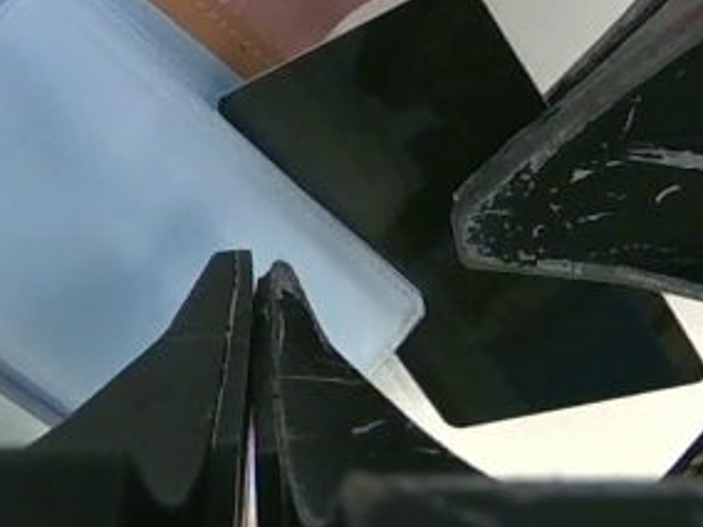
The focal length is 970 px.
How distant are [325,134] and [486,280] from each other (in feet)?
0.129

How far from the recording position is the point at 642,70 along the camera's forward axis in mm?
137

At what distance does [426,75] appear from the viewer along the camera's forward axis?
0.155m

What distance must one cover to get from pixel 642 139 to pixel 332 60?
0.162 feet

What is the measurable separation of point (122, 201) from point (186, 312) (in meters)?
0.060

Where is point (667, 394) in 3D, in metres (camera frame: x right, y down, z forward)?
(0.078, 0.032, 0.256)

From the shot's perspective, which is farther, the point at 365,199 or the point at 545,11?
the point at 545,11

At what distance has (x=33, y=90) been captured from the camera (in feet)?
0.538

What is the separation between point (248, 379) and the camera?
10.0cm

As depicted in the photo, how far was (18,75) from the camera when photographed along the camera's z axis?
6.39 inches

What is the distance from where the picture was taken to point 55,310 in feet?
0.570

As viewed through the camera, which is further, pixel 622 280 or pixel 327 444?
pixel 622 280

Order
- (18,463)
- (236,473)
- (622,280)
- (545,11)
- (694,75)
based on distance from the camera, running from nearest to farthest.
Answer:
(18,463)
(236,473)
(694,75)
(622,280)
(545,11)

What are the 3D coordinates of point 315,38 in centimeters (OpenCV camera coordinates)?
(-0.8, -4.7, 19.7)

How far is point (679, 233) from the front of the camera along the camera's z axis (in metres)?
0.152

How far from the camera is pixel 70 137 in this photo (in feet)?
0.554

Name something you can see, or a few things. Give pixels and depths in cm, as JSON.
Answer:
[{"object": "black card", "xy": [392, 137], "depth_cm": 16.4}, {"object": "card holder", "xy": [11, 164], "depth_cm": 16.7}]

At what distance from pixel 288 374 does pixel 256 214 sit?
2.31 inches
